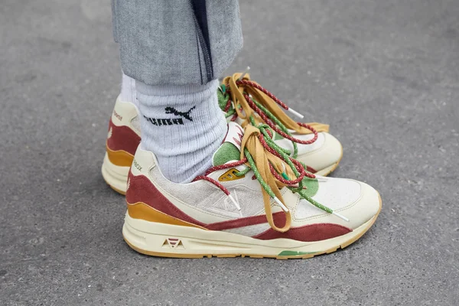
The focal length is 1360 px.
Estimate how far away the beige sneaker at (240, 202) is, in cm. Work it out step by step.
Opposite edges: (126, 192), (380, 197)
Actual span across the view ≈ 28.4 cm
Span in pixels = sqrt((380 - 126)^2 + (197 - 192)^2) = 254 px
Depth = focal length * actual span / span in pixels = 1360 * 28.4 / 254 = 152.1 cm
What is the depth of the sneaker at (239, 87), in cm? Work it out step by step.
Opposite edges: (101, 165), (340, 143)
Actual span across the view ≈ 28.9 cm
Span in pixels = sqrt((340 - 101)^2 + (165 - 143)^2) = 240 px
Depth = focal length * actual span / span in pixels = 1360 * 28.9 / 240 = 163.8 cm
